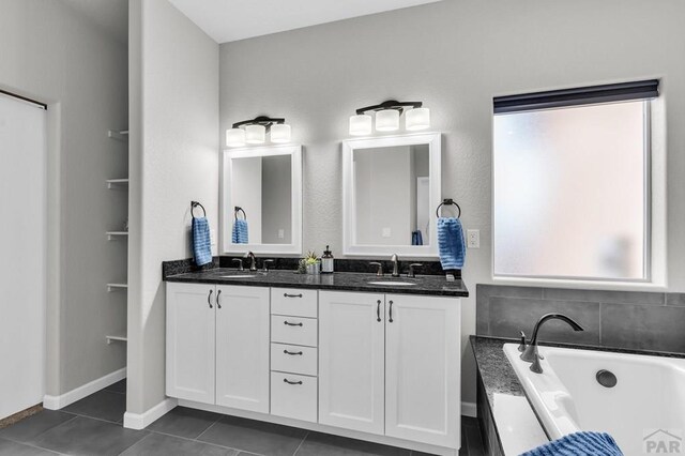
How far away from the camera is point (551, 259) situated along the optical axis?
241 centimetres

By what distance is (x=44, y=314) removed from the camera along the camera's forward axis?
2.46 metres

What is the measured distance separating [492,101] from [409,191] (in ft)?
2.66

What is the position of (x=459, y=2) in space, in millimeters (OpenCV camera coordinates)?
(810, -1557, 2447)

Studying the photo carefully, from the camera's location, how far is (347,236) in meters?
2.68

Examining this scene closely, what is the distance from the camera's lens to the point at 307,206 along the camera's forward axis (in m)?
2.79

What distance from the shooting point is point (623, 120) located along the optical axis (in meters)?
2.28

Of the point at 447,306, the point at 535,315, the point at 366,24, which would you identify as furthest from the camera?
the point at 366,24

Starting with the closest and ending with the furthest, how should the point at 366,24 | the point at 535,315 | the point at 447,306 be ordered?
the point at 447,306 → the point at 535,315 → the point at 366,24

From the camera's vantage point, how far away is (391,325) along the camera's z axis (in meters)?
1.98

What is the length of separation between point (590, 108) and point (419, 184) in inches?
47.4

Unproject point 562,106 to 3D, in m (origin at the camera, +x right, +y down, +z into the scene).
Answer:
(1.45, -0.80, 2.34)

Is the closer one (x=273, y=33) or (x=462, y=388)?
(x=462, y=388)

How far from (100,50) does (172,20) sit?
30.2 inches

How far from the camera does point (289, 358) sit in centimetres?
215

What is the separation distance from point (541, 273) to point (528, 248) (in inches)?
7.3

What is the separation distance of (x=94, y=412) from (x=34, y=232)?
4.22ft

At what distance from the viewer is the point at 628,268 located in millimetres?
2268

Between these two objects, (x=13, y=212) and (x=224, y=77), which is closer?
(x=13, y=212)

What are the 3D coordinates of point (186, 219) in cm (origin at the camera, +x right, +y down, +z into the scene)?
(-116, -6, 265)

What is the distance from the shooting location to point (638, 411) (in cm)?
176

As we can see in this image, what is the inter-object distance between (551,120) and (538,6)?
728mm

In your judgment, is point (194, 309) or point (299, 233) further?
point (299, 233)
